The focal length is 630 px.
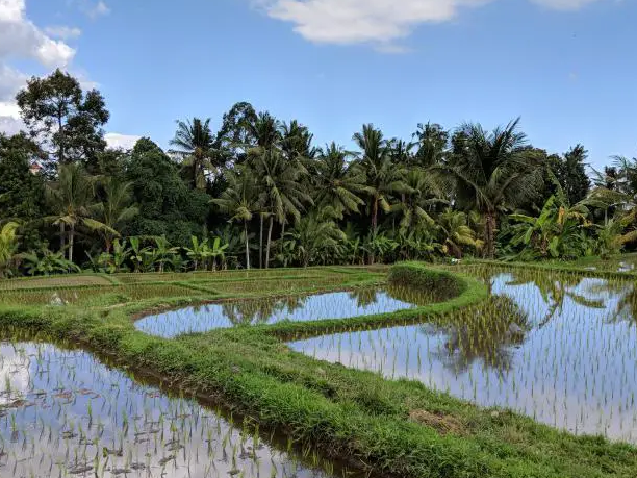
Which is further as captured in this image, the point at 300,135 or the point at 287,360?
the point at 300,135

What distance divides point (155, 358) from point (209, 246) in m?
15.8

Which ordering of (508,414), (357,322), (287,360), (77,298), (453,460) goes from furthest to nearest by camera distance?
(77,298), (357,322), (287,360), (508,414), (453,460)

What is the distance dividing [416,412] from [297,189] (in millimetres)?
18166

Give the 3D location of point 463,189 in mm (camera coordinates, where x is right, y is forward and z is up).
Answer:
(5060, 22253, 1736)

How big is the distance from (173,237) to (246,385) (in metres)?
16.3

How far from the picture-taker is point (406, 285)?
17448 millimetres

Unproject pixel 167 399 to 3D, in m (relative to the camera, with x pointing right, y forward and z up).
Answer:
(-1.62, 6.66, -1.71)

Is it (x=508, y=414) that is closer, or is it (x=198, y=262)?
(x=508, y=414)

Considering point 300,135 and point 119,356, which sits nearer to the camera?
point 119,356

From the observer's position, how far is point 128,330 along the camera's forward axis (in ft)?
30.0

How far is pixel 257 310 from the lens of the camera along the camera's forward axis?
12454 millimetres

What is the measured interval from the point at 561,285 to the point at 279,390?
35.5 ft

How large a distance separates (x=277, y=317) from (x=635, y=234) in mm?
17426

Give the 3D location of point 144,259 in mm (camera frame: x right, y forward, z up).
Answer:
(-5858, 21035, -700)

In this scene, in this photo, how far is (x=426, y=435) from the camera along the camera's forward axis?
4853mm

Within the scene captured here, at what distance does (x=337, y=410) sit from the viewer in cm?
555

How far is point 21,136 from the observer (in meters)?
22.4

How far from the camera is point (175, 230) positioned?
22.1 m

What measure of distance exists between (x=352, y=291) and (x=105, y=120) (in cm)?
1348

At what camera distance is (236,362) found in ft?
23.6

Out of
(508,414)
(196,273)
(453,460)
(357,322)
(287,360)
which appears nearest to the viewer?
(453,460)

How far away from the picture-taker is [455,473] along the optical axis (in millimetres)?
4352
